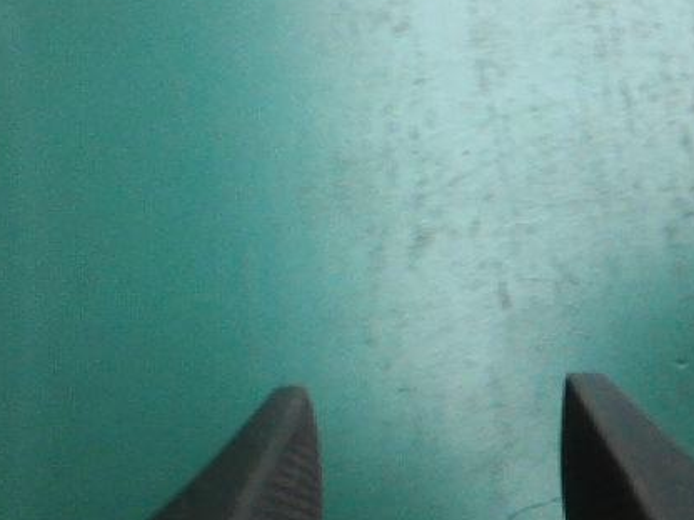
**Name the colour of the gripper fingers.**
Dark grey

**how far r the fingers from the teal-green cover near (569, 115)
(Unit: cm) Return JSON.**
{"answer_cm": 18.7}

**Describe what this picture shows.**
Two dark gripper fingers reach in from the bottom edge over a shiny, scuffed teal-green surface with no distinct objects on it.

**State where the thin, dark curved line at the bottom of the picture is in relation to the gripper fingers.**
The thin curved line is next to the right gripper finger, on its left side.

